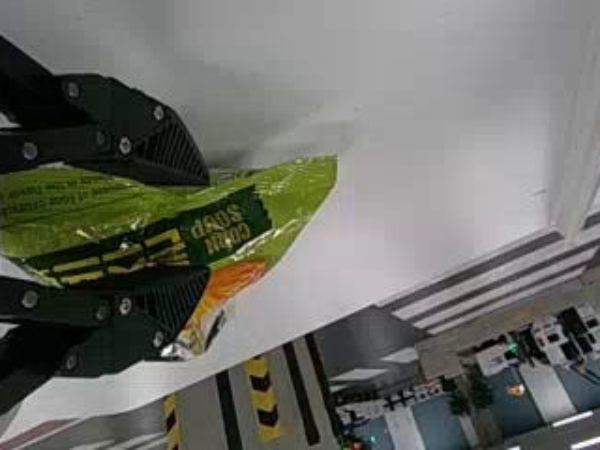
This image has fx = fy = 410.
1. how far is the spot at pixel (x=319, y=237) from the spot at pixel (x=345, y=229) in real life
~25 mm.
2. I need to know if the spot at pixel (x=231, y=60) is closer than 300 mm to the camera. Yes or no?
Yes.
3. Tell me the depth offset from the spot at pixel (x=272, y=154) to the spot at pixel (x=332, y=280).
~223 mm.
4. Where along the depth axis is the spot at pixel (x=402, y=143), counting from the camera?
~281 mm.
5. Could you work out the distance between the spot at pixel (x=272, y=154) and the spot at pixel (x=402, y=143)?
~93 mm.
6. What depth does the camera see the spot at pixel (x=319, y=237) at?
~372 mm.
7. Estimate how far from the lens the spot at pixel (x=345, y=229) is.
~374 mm.
